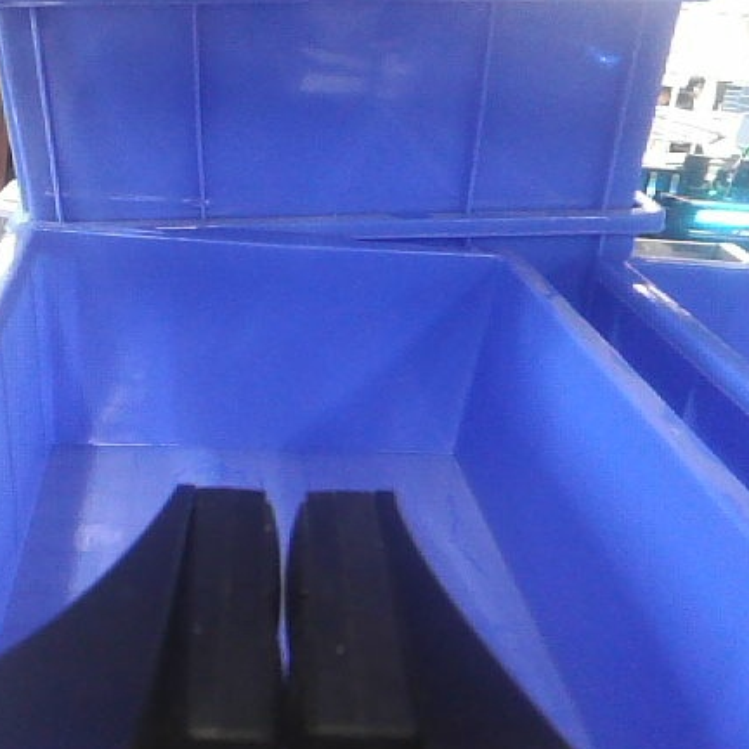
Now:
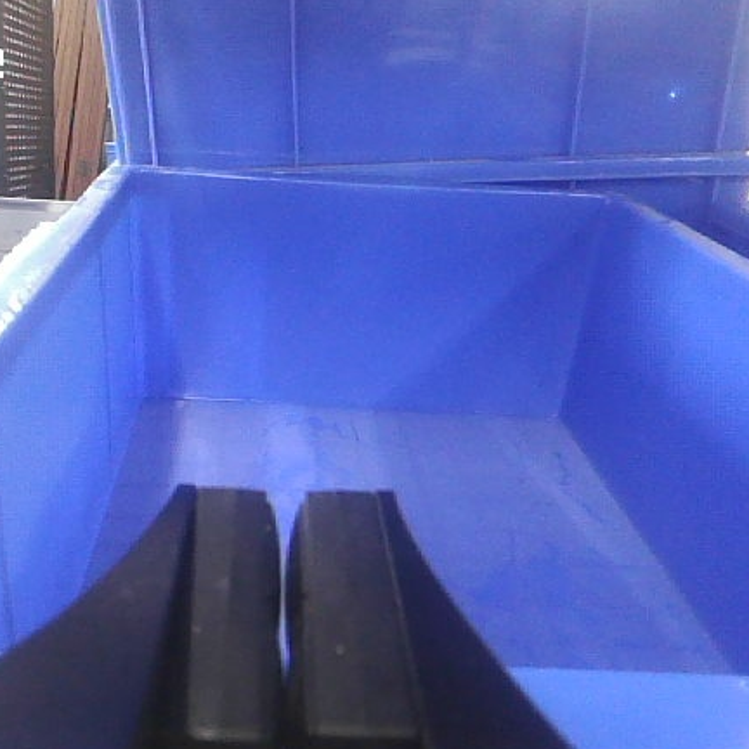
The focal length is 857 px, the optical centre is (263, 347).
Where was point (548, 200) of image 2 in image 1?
[446, 258]
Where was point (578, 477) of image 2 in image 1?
[468, 525]
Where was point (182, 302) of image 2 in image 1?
[91, 353]
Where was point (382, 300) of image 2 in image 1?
[288, 350]
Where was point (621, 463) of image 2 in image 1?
[506, 517]
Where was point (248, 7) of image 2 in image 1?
[151, 66]
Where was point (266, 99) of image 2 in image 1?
[171, 156]
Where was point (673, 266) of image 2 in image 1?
[555, 345]
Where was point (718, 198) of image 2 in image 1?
[603, 254]
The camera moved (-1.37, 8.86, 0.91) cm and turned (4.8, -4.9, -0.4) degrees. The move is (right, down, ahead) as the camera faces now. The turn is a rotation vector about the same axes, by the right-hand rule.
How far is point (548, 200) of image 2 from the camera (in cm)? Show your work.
Same point in image 1: (446, 258)
Lens distortion: small
Corrected for the turn = (446, 258) rotated by (-4.8, 4.9, 0.4) degrees = (524, 331)
Parallax in y = 331 - 200 = 131 px
Pixels from centre = 331 - 347 = -16 px
Depth = (focal length × move down - pixels from centre × move ahead) / parallax = (857 × 8.86 - (-16) × 0.91) / 131 = (7593.02 - (-14.56)) / 131 = 7607.58 / 131 = 58.1 cm
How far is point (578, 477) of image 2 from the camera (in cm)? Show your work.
Same point in image 1: (468, 525)
Lens distortion: small
Corrected for the turn = (468, 525) rotated by (-4.8, 4.9, 0.4) degrees = (551, 609)
Parallax in y = 609 - 477 = 132 px
Pixels from centre = 609 - 347 = 262 px
Depth = (focal length × move down - pixels from centre × move ahead) / parallax = (857 × 8.86 - 262 × 0.91) / 132 = (7593.02 - 238.42) / 132 = 7354.6 / 132 = 55.7 cm
